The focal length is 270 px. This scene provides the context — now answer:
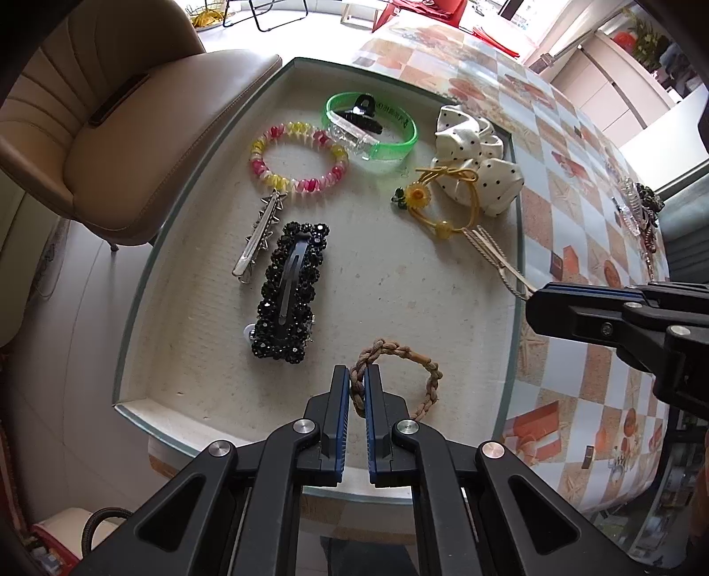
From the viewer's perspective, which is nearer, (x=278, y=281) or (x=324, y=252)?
(x=278, y=281)

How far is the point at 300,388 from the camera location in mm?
145

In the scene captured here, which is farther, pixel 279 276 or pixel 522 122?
pixel 522 122

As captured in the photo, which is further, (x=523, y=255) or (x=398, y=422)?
(x=523, y=255)

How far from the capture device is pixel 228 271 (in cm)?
15.0

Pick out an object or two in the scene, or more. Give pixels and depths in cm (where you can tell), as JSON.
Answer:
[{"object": "dotted scrunchie", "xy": [479, 155], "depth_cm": 16.1}, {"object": "shallow cream tray", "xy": [399, 283], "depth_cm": 16.7}, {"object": "black beaded barrette", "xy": [288, 288], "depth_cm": 13.8}, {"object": "beige chair", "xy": [132, 124]}, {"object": "silver star clip", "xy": [259, 239], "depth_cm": 14.9}, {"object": "pink-yellow bead bracelet", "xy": [297, 157]}]

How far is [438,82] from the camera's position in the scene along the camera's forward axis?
0.778ft

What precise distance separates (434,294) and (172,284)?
0.539 ft

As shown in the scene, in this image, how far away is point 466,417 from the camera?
16.1 cm

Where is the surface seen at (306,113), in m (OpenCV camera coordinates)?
(-0.042, -0.156, 0.183)

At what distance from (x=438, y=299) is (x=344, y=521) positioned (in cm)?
15.8

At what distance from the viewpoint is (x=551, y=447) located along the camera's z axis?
17.0 cm

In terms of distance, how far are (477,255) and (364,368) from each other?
4.79 inches

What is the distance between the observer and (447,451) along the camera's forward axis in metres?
0.067

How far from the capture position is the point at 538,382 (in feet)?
0.588

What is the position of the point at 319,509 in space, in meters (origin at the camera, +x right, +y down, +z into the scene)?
(-0.023, 0.126, 0.131)

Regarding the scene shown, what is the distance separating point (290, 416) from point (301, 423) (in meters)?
0.070

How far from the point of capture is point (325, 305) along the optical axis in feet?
0.512
